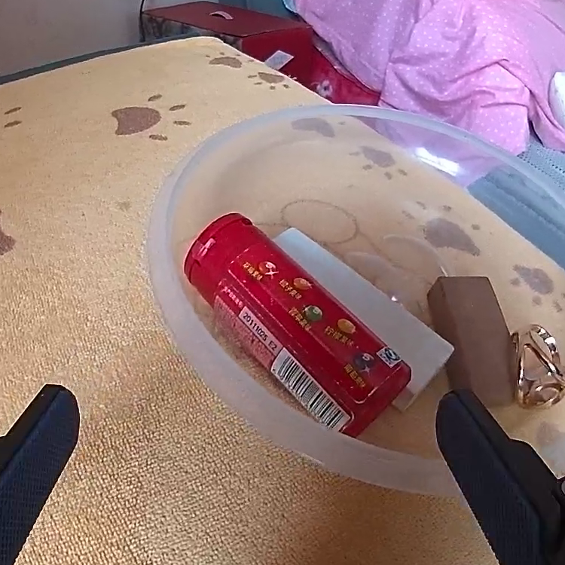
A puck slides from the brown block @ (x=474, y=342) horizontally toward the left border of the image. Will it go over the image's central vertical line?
yes

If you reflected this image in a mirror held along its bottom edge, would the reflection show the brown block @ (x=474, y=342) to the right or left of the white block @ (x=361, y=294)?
right

